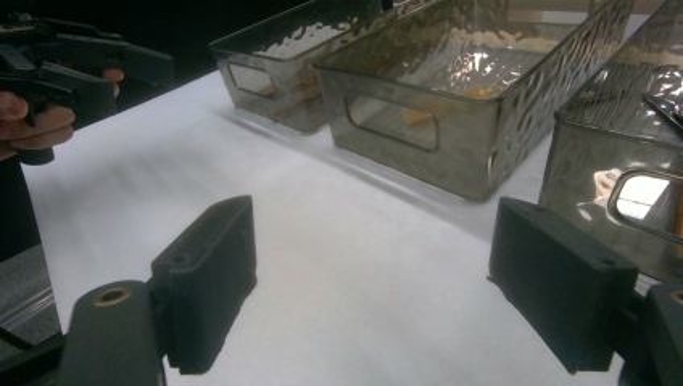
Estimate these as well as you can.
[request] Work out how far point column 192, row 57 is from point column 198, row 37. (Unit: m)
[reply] 0.033
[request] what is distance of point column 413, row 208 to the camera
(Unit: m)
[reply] 0.245
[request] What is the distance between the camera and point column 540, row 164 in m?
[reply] 0.255
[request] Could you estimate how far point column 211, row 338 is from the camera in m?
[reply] 0.065
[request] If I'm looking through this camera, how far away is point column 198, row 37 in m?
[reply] 0.566
